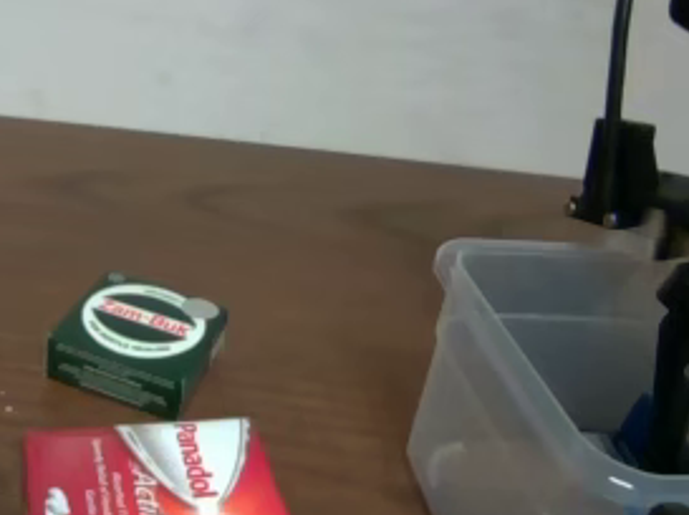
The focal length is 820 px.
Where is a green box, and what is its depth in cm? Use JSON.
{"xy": [137, 339], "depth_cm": 36.0}
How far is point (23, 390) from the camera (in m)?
0.360
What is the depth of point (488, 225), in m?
0.563
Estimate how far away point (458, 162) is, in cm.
64.3
